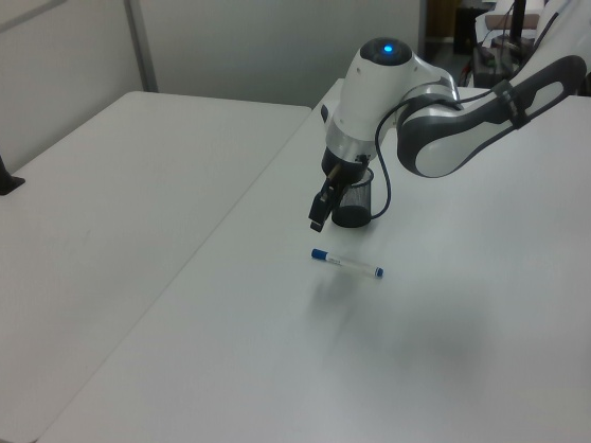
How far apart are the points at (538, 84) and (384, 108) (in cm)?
20.6
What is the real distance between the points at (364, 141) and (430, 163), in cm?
12.3
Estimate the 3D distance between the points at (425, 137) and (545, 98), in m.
0.159
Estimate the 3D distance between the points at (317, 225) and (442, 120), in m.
0.324
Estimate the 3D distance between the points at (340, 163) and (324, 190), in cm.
5.7
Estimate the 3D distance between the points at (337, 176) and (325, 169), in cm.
2.4
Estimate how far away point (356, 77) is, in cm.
89.6
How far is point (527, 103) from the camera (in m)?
0.835
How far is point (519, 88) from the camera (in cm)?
82.7
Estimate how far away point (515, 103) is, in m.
0.834
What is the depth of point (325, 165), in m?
1.035
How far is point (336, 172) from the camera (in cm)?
102.3
